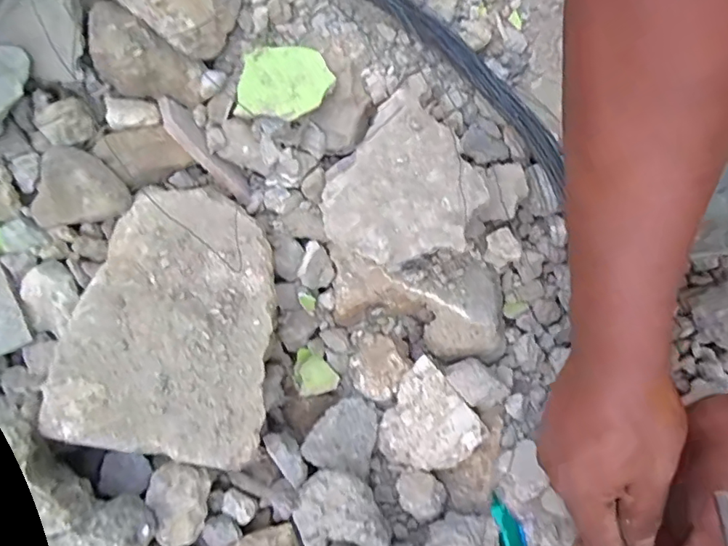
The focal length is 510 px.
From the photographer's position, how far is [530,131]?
43.2 centimetres

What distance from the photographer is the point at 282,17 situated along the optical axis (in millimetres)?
413

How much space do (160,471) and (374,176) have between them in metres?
0.257

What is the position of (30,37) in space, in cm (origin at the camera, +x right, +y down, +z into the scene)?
(-23.5, -16.6, 36.2)

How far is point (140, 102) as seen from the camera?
1.317 feet

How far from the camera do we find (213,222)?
1.289ft

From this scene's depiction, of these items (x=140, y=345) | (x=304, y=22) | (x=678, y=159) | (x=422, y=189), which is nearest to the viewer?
(x=678, y=159)

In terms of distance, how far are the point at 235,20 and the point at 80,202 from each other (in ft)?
0.622

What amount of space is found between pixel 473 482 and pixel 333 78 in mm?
346

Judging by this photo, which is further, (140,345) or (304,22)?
(304,22)

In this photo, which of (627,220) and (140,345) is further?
(140,345)

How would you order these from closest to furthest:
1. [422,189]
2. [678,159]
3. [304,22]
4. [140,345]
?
[678,159], [140,345], [422,189], [304,22]

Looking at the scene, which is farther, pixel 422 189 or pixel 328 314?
pixel 328 314

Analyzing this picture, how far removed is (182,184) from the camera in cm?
43.8

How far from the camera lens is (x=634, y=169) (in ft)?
0.799

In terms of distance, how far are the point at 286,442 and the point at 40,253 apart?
0.783 ft

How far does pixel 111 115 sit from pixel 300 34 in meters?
0.165

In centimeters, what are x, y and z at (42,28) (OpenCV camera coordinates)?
(-22.6, -17.2, 36.0)

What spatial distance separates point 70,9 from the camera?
0.355 meters

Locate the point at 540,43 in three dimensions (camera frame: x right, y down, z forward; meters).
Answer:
(0.160, -0.209, 0.466)

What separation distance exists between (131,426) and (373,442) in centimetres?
18.2

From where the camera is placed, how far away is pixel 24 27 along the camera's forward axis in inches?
14.02

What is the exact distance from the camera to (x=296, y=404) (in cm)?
42.8
